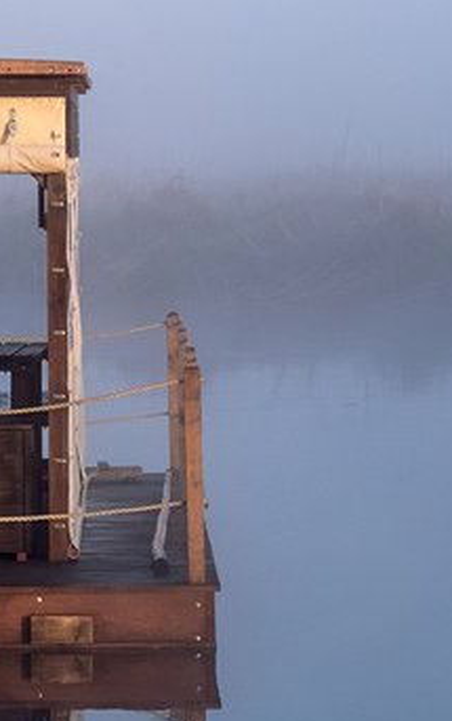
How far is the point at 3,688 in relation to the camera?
11.6 metres

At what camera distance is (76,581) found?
12455 millimetres

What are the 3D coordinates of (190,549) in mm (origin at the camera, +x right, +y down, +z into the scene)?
(-169, 893, 12217)

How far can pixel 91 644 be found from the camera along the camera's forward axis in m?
12.3

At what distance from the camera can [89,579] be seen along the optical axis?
12526 mm

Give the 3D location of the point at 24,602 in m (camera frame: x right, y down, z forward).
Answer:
(-0.96, 1.15, 12.25)

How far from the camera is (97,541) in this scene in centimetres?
1395

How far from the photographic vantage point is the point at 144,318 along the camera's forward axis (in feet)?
179

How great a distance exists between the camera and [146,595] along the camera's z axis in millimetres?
12288

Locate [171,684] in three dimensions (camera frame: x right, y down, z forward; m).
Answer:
(-0.25, 1.48, 11.81)

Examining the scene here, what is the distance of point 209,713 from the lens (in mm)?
11546

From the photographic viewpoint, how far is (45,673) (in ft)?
39.2

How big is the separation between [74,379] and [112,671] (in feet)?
5.33
